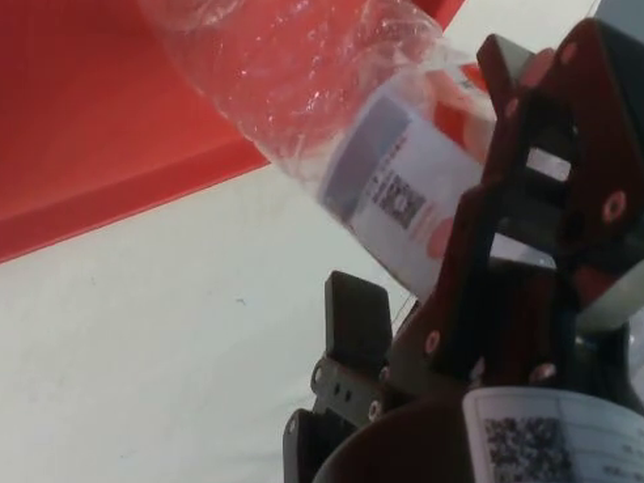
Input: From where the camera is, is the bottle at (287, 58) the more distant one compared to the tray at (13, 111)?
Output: No.
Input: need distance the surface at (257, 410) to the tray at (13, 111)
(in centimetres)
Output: Best guess: 48.0 centimetres.
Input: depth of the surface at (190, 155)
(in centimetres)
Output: I'd say 37.5 centimetres.
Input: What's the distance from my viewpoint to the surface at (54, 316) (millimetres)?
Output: The camera is 401 millimetres from the surface at (54, 316).
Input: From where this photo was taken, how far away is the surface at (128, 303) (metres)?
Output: It's roughly 0.441 metres from the lens.
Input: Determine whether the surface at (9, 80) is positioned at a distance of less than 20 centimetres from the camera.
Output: No.
